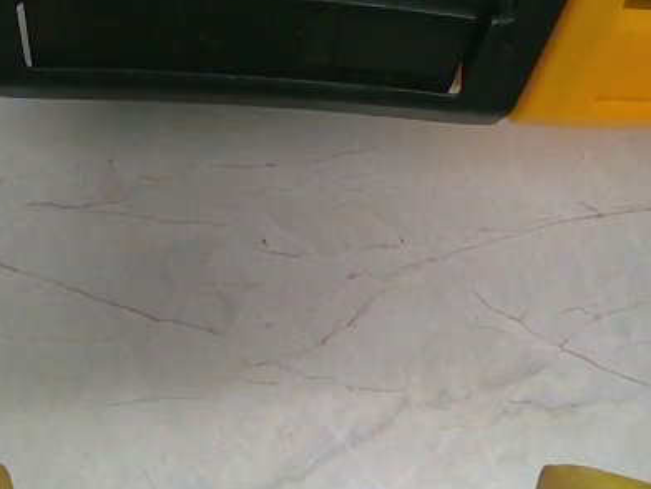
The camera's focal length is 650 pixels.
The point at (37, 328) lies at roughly 15.0 cm from the camera.
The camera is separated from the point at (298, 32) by 13.1 cm.
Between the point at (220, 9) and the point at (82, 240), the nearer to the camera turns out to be the point at (220, 9).
